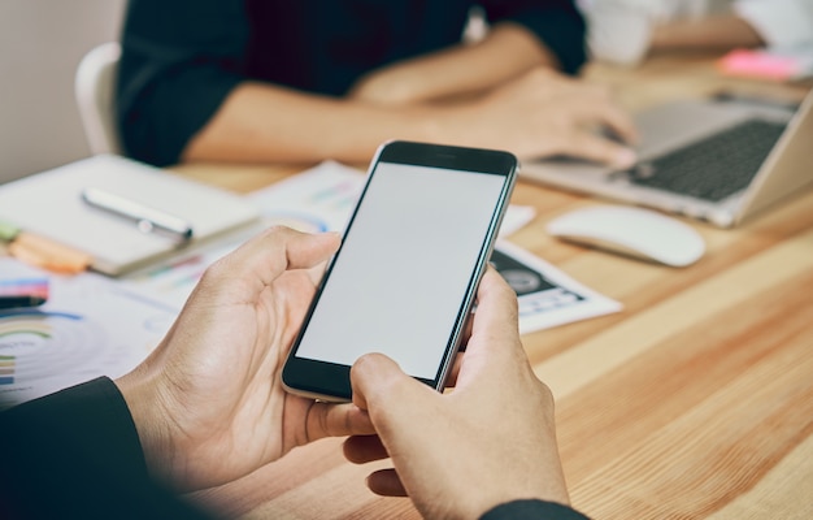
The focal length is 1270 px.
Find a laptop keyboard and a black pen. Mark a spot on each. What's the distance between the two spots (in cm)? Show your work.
Laptop keyboard: pixel (712, 161), depth ≈ 112.8 cm
Black pen: pixel (139, 213), depth ≈ 100.6 cm
Gap across the image ≈ 48.7 cm
Depth gap = 112.8 − 100.6 = 12.2 cm
Total distance = √(gap across the image² + depth gap²) = √(48.7² + 12.2²) = 50.2 cm
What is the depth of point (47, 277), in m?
0.966
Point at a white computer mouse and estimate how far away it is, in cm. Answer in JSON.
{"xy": [631, 233], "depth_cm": 98.6}
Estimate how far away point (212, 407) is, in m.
0.787
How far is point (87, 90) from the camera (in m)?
1.324
